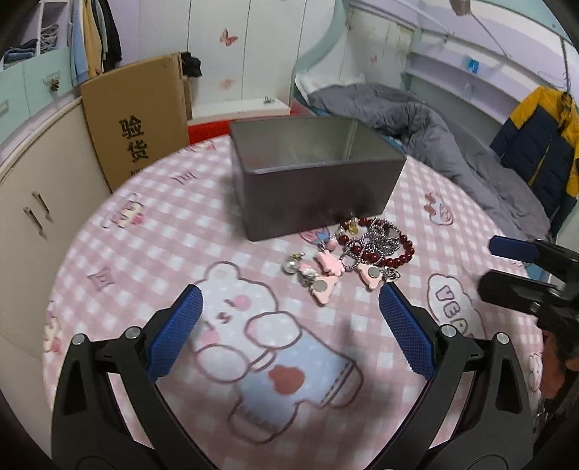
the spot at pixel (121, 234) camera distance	168 millimetres.
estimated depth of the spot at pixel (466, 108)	1180 millimetres.
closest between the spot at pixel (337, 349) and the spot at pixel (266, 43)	The spot at pixel (337, 349).
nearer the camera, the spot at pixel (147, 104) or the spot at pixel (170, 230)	The spot at pixel (170, 230).
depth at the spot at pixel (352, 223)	202 millimetres.
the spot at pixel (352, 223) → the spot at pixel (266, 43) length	1608 millimetres.
